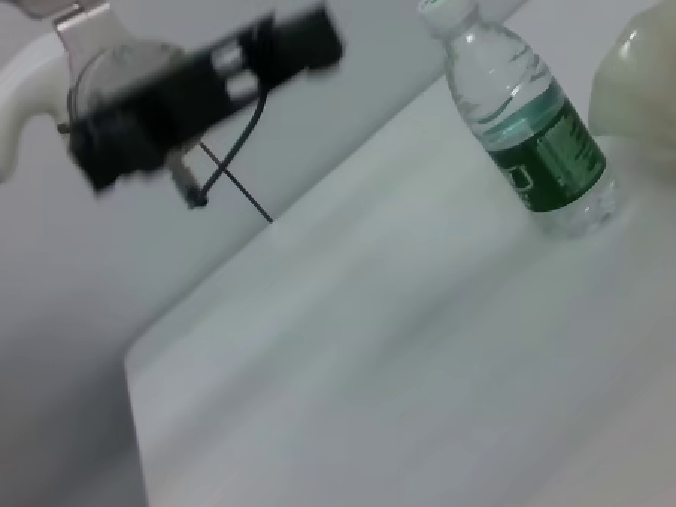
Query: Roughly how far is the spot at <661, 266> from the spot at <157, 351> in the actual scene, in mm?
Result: Approx. 527 millimetres.
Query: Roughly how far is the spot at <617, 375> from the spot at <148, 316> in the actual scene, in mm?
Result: Approx. 594 millimetres.
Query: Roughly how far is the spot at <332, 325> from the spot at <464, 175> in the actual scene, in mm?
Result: Approx. 172 millimetres.
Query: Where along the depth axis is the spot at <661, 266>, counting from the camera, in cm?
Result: Approx. 50.5 centimetres.
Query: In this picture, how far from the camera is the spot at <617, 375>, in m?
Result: Approx. 0.465 metres.
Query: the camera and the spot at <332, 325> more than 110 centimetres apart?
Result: No.
